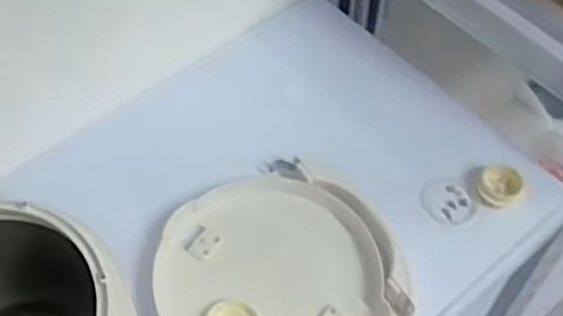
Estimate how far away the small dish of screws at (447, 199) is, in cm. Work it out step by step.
Edge pixels: (420, 202), (473, 202)
Actual size ≈ 5.4 cm
Size in the image = 473 - 420 = 53 px
Focal length ≈ 720 px
Depth = focal length * actual size / size in the image = 720 * 5.4 / 53 = 73.4 cm
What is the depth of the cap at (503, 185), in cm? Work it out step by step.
Edge pixels: (476, 185), (524, 185)
Actual size ≈ 4.9 cm
Size in the image = 524 - 476 = 48 px
Depth = focal length * actual size / size in the image = 720 * 4.9 / 48 = 73.5 cm
